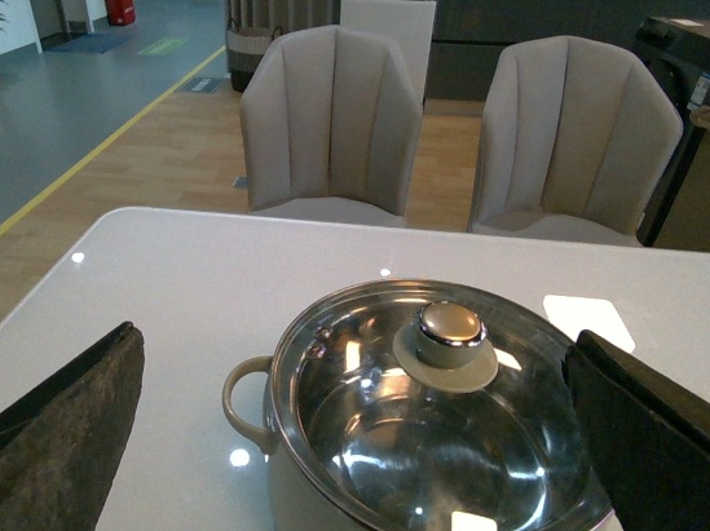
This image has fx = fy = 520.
What is the forward (approach-axis) distance from the jaw tips to the pot at (254, 487)? In meters, please. Just the number. -> 0.201
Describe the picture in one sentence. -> A pot with a glass lid sits on a glossy white table between two dark gripper fingers, with upholstered chairs on the far side.
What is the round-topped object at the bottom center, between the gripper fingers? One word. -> Pot
How much should the claw move across and up or down to aim at the pot at (254, 487)? In meters, please. -> left 0.053 / down 0.345
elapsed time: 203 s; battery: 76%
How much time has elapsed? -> 203 seconds
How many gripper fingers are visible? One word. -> Two
